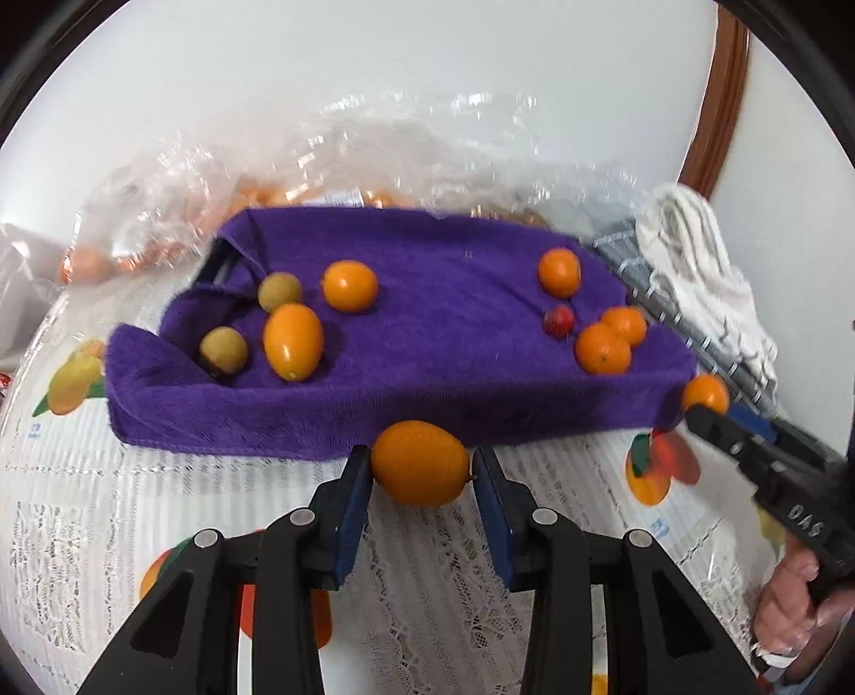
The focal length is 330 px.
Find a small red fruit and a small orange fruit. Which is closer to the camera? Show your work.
Small red fruit: at (559, 322), depth ~ 21.5 cm
Small orange fruit: at (348, 283), depth ~ 18.6 cm
Depths: 18.6 < 21.5
Closer: small orange fruit
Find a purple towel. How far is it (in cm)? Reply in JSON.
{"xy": [452, 348], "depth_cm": 19.7}
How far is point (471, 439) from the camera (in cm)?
14.8
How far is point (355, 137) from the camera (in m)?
0.27
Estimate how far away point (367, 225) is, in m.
0.26
